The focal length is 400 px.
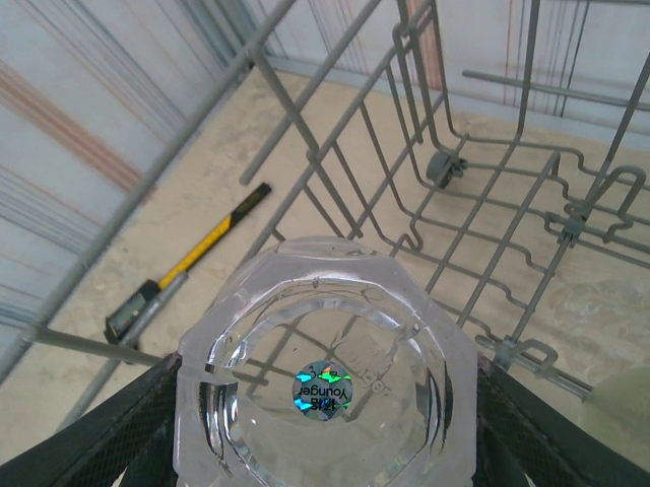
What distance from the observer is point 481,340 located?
0.27 metres

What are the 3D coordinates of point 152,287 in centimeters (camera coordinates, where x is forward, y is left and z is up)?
(42.2, 18.0, -4.9)

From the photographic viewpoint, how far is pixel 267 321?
83 millimetres

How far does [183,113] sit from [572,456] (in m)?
0.60

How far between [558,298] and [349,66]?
36.1 cm

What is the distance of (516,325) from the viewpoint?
0.29m

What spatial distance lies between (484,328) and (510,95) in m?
0.25

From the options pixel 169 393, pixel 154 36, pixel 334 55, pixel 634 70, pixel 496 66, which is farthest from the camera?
pixel 154 36

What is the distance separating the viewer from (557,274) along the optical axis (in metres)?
0.30

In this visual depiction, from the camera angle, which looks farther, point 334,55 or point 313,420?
point 334,55

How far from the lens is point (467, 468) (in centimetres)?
7.6

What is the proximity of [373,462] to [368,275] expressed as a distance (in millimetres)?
38

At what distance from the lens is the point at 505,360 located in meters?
0.25

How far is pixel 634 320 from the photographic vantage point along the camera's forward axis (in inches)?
10.65

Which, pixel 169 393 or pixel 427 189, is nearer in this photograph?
pixel 169 393

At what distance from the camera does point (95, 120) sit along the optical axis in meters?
0.48

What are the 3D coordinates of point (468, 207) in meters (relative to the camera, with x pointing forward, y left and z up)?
(0.351, -0.128, 0.029)

